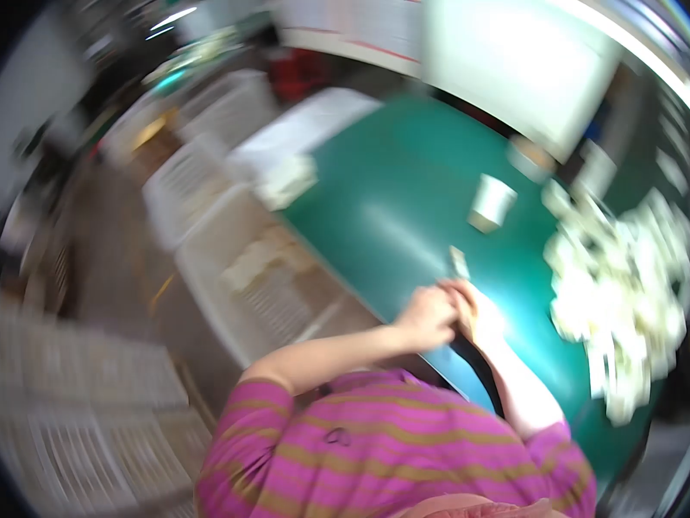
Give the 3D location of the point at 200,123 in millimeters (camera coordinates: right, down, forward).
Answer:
(-846, -788, 1230)

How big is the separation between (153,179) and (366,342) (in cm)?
116.0

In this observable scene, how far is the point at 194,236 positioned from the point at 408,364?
73.6cm

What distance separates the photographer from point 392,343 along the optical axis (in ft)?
1.206

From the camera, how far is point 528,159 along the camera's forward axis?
0.502 meters

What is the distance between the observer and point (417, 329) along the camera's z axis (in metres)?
0.385

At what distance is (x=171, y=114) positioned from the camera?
3.699 ft

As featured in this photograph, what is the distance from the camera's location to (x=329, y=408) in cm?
26.5

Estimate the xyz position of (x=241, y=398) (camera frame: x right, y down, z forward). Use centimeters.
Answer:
(-12.9, 17.1, 27.6)

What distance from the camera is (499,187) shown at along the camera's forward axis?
0.447 meters

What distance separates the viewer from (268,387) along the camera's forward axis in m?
0.301

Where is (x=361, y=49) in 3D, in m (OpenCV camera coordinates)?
(0.048, -0.722, 0.700)

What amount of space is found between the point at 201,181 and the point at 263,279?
0.599 metres

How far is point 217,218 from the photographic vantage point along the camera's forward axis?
0.797 m

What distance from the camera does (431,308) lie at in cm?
40.2
